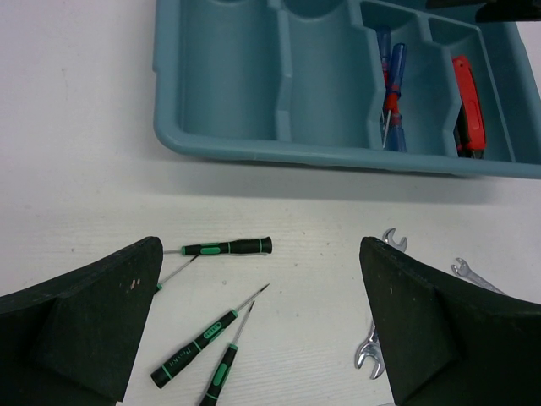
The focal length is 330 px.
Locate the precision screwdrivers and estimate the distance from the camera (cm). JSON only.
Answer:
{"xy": [199, 342], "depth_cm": 32.4}

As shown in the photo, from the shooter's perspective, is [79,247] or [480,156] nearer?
[79,247]

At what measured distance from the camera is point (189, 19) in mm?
407

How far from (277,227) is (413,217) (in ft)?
0.653

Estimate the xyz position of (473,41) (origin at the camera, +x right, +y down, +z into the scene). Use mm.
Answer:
(333, -274, 540)

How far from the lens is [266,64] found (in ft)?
1.318

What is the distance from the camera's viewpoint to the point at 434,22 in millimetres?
509

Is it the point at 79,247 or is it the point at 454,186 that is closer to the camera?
the point at 79,247

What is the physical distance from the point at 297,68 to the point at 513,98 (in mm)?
324

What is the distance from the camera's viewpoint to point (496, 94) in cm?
50.2

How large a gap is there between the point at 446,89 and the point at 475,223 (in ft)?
0.654

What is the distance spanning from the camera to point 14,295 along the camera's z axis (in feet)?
0.259

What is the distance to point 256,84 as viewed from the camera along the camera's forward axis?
0.416 metres

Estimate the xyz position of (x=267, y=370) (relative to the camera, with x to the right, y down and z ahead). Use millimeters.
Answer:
(-5, 172, 347)

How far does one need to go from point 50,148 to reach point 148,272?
0.940 ft

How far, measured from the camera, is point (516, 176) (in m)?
0.407

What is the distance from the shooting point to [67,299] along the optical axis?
8.2 centimetres

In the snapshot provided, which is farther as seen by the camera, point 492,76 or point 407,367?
point 492,76
